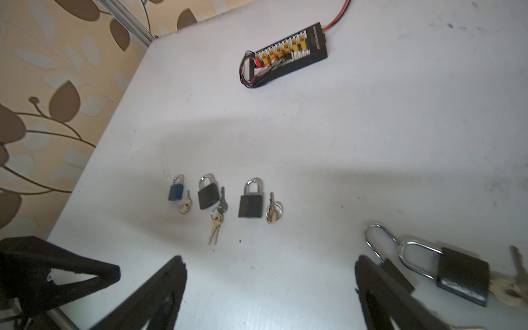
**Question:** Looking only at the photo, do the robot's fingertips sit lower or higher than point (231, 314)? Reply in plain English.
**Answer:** In the photo, the robot's fingertips appear higher than point (231, 314).

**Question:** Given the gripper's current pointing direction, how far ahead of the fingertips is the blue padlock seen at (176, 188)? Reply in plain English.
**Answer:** To be level with the blue padlock seen at (176, 188), the gripper must still advance 20.8 centimeters.

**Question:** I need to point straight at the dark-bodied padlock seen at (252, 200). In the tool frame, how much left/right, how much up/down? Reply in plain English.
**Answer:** To line the gripper up with the dark-bodied padlock seen at (252, 200) in its own frame, it should move 2.3 centimeters to the left and 7.1 centimeters down.

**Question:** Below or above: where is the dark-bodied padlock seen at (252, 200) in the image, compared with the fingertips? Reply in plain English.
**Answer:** The dark-bodied padlock seen at (252, 200) appears above the fingertips in the image.

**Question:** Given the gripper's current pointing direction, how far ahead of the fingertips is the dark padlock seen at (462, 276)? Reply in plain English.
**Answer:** To be level with the dark padlock seen at (462, 276), the gripper must still advance 3.0 centimeters.

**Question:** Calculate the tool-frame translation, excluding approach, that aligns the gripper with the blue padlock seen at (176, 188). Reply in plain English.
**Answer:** Aligning the claw with the blue padlock seen at (176, 188) in the gripper frame takes 16.1 centimeters to the left and 9.9 centimeters down.

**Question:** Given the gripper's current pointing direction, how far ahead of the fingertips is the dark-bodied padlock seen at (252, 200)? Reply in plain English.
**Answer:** To be level with the dark-bodied padlock seen at (252, 200), the gripper must still advance 14.1 centimeters.

